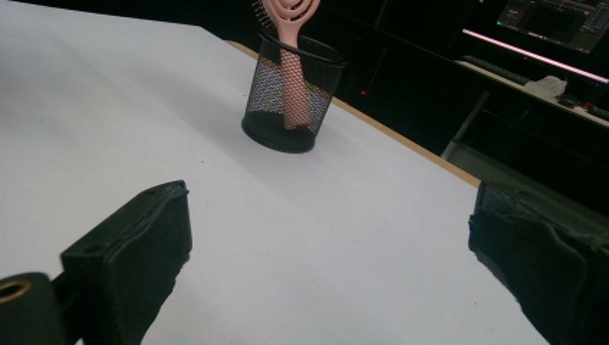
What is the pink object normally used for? Brushing hair
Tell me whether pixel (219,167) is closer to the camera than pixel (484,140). yes
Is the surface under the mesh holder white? Yes, the surface is white.
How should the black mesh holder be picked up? Grip it gently by its sides and keep it upright so its contents don't fall out.
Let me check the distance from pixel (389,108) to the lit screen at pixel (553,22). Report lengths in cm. approx. 79.7 cm
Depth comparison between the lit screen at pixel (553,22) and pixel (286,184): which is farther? the lit screen at pixel (553,22)
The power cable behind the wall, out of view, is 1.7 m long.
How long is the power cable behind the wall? 1.7 m
